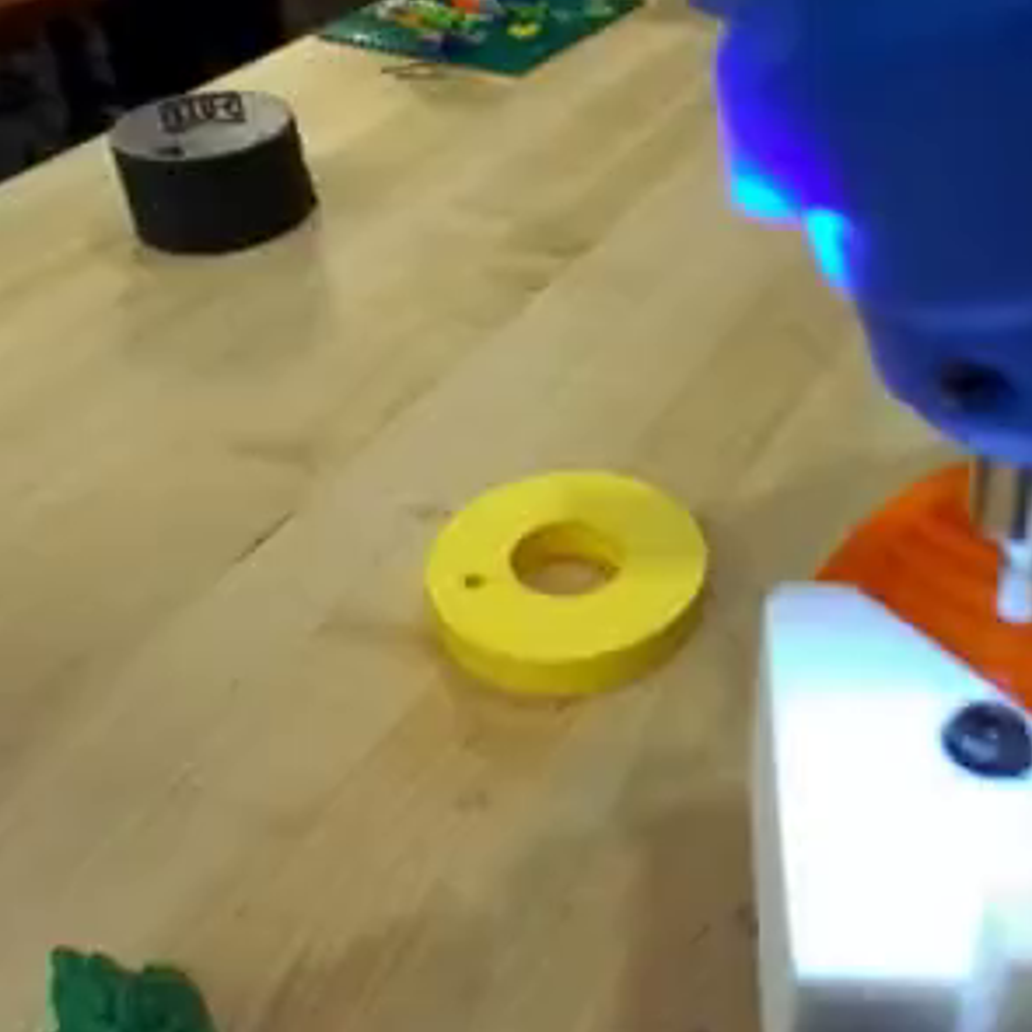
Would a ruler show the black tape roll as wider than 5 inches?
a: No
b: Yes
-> a
